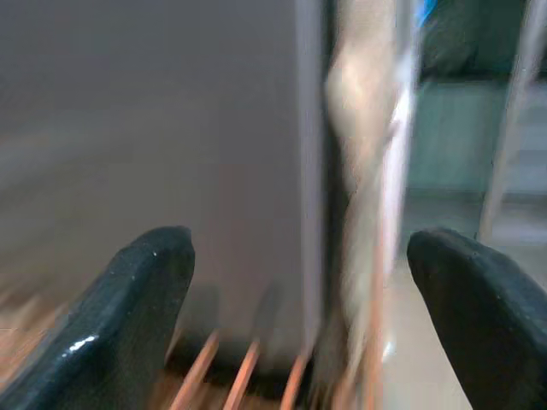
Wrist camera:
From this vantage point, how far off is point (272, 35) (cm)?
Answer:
That's 20.5 cm.
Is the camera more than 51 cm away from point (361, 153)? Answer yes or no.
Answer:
no
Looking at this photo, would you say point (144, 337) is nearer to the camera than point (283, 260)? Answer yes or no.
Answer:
yes
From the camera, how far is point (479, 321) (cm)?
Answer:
About 7.0 cm.
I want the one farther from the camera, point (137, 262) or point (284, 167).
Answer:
Looks like point (284, 167).
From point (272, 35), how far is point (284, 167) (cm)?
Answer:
About 8.3 cm.
